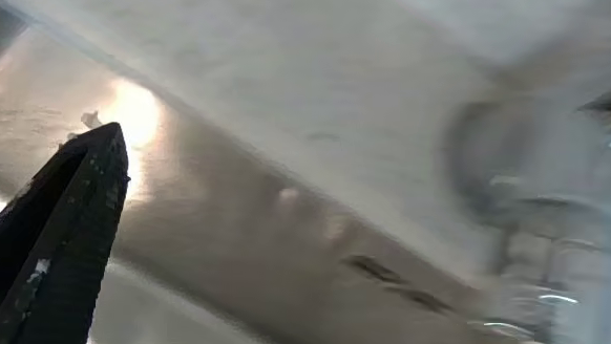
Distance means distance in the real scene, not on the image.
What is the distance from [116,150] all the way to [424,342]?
0.877ft

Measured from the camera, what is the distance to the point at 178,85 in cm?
24.3

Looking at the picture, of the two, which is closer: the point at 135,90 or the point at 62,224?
the point at 62,224

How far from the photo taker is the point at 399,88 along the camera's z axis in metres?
0.27

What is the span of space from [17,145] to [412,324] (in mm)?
219

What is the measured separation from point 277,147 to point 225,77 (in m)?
0.03

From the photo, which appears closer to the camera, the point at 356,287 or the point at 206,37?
the point at 206,37

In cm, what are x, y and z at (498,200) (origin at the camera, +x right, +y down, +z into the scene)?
(7.6, 1.1, 26.6)

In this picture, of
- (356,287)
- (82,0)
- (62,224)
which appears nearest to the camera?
(62,224)

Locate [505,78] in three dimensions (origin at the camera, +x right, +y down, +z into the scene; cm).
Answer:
(8.4, -3.9, 28.1)

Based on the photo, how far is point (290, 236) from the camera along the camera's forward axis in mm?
303

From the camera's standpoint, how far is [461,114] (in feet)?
0.91

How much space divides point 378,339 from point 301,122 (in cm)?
16.7

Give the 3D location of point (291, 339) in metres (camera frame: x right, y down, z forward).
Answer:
(-0.009, 0.108, 0.439)

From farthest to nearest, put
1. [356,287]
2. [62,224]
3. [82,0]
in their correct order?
[356,287]
[82,0]
[62,224]

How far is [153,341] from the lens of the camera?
1.481 ft

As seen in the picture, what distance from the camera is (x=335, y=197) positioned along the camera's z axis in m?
0.26

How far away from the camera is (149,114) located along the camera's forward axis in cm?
26.0

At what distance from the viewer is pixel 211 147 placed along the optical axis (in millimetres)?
263

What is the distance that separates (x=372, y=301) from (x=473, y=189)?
0.293 feet

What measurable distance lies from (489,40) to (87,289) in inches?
8.85

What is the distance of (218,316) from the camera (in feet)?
1.51
